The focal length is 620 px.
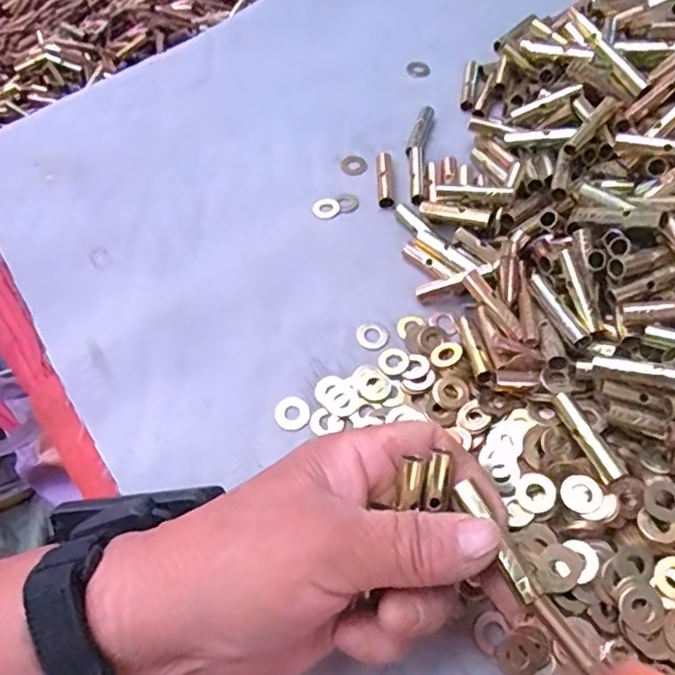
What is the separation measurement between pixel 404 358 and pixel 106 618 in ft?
0.605

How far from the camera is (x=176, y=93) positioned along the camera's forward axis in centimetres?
43.9

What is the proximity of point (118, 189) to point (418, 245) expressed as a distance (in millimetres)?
187

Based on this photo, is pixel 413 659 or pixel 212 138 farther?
pixel 212 138

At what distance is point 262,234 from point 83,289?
10.5 centimetres

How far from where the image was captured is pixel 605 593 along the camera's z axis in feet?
0.819

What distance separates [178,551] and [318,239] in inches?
8.36

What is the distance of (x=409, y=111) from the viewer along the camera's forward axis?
425mm

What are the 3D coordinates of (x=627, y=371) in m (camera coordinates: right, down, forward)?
(0.125, 0.015, 0.267)

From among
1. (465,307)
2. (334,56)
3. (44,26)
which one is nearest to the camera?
(465,307)

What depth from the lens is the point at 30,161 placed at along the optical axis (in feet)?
1.280

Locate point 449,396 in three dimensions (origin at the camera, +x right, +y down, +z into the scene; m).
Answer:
(0.055, 0.029, 0.305)

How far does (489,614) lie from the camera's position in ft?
0.851

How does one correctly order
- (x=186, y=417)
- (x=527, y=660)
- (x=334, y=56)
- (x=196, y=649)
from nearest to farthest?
1. (x=196, y=649)
2. (x=527, y=660)
3. (x=186, y=417)
4. (x=334, y=56)

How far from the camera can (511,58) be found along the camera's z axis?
428 mm

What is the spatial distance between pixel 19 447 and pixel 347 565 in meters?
0.311

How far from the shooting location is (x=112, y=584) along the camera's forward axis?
20.1 centimetres

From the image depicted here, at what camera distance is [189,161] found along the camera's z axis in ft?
1.310

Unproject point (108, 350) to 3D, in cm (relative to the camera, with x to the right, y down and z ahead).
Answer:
(-11.9, 0.7, 32.3)

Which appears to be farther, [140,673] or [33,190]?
[33,190]

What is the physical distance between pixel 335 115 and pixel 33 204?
0.202m

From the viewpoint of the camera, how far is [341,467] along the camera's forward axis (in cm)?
21.7

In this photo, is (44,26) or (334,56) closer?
(334,56)
